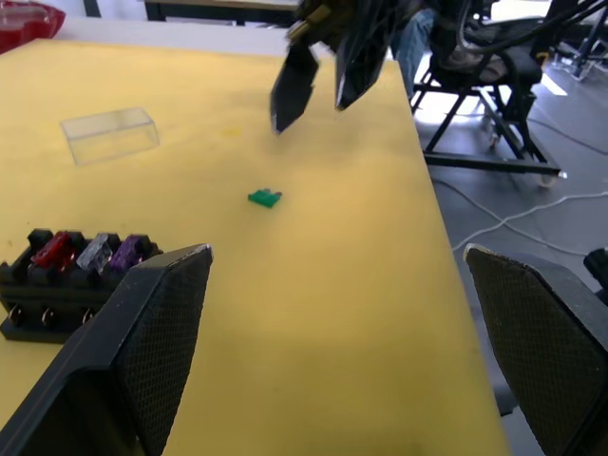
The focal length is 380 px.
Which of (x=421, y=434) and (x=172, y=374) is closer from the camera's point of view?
(x=172, y=374)

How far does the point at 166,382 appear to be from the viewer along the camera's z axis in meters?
0.072

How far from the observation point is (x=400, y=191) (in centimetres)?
27.3

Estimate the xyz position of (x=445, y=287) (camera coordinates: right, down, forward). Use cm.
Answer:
(7.8, 3.3, 20.2)

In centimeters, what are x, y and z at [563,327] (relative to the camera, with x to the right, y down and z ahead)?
(4.6, 1.8, 6.5)

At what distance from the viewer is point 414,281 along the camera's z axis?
0.205 metres

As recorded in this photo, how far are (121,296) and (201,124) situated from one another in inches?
12.00

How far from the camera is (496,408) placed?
151 millimetres

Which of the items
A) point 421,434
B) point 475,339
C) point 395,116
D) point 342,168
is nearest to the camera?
point 421,434

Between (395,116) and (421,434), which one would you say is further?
(395,116)

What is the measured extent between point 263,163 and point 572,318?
0.253 metres

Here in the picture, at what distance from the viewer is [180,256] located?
0.086 m

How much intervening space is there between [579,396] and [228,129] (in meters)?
0.325

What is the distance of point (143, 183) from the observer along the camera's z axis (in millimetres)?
271

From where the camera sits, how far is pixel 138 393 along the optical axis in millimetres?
62

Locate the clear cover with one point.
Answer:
[108,134]

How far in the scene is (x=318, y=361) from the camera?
16.3 centimetres

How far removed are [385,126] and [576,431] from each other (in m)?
0.323
